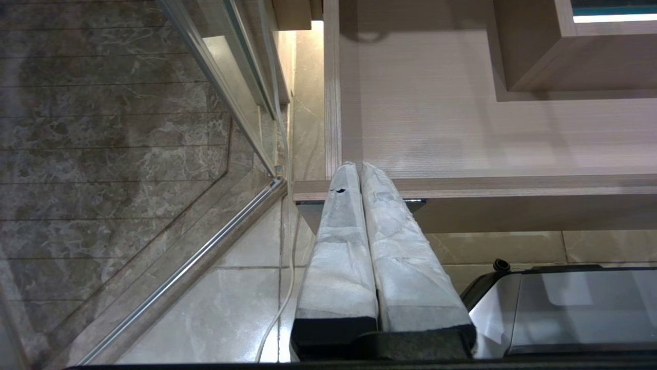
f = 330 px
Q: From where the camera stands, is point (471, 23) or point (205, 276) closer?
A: point (471, 23)
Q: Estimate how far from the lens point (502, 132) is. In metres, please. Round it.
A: 0.47m
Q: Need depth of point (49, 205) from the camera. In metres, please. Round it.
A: 0.69m
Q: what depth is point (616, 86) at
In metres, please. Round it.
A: 0.47m
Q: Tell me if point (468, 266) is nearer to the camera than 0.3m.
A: no
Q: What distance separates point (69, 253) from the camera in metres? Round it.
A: 0.67m
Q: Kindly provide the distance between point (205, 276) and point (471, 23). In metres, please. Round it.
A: 0.65m
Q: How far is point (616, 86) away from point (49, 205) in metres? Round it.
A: 1.02m
